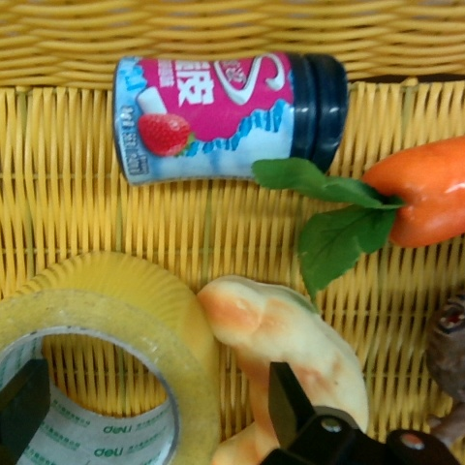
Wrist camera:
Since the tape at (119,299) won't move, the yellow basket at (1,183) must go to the right in the image to meet it.
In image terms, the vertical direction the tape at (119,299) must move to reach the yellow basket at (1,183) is up.
